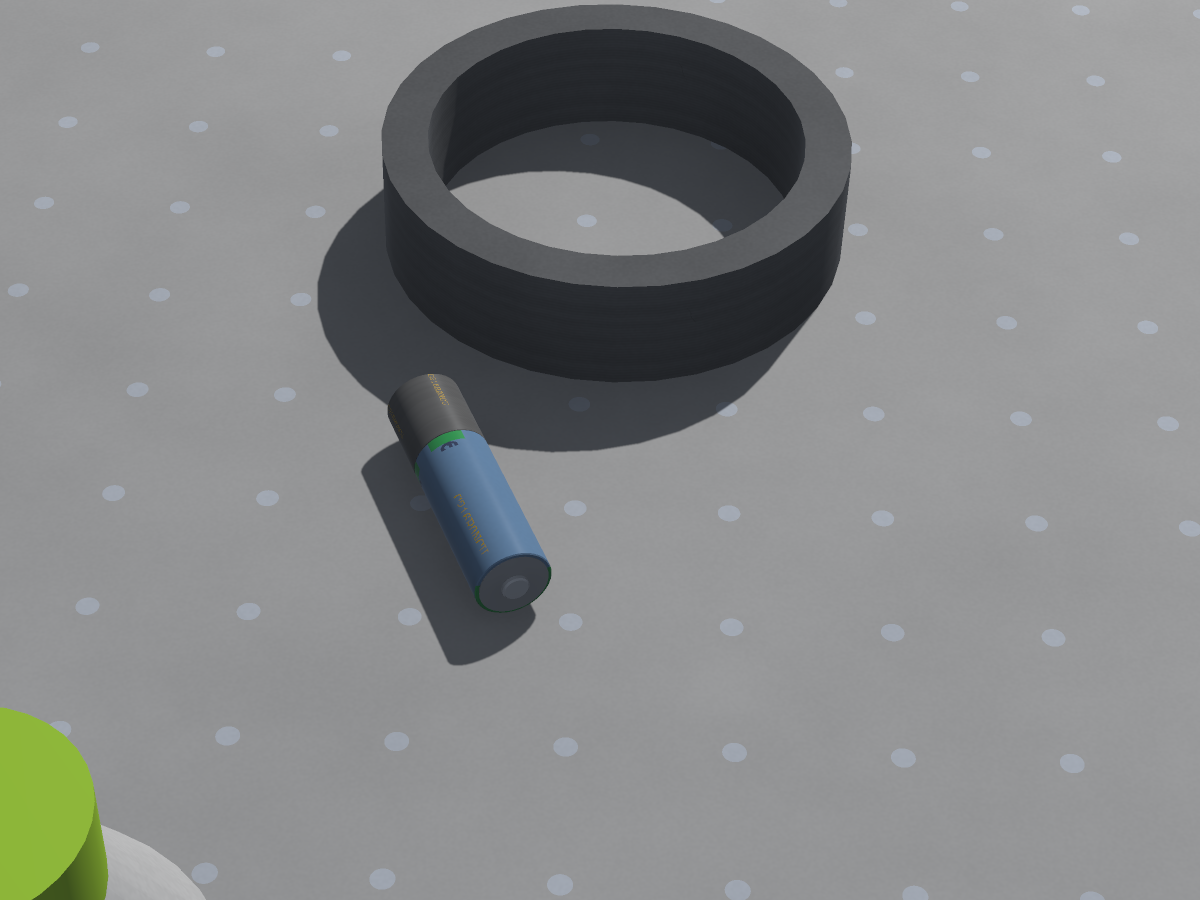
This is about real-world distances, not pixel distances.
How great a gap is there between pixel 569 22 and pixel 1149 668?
19.1 cm

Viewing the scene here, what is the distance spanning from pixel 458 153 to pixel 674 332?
79mm

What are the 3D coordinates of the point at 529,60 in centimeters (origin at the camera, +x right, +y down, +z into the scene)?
(-1.5, -8.3, 52.8)

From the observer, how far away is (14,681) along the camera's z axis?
0.425 m

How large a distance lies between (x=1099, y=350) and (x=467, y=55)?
0.471 ft

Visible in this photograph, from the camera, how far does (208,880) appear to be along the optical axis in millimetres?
396

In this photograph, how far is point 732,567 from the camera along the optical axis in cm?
44.8

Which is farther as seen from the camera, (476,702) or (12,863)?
(476,702)

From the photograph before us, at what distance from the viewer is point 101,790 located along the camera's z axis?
1.339 feet

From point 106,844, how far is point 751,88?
0.932 ft

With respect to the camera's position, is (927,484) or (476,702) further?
(927,484)

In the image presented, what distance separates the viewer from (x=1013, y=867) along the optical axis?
15.80 inches

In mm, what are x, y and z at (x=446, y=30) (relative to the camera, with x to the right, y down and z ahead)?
(-35, -96, 569)

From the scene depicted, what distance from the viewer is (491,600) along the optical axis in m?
0.435

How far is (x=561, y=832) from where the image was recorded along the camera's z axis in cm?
40.4

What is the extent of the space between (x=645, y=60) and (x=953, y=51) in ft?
0.259

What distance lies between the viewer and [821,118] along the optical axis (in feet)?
1.664

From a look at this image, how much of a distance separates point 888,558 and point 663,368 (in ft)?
0.203

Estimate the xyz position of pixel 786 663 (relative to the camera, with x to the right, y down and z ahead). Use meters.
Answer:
(0.032, 0.037, 0.432)

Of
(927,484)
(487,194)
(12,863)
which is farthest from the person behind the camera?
(487,194)

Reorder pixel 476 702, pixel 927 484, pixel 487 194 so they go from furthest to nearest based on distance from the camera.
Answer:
pixel 487 194 → pixel 927 484 → pixel 476 702

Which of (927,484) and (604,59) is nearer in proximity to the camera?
(927,484)

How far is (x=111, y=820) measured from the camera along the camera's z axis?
15.89 inches
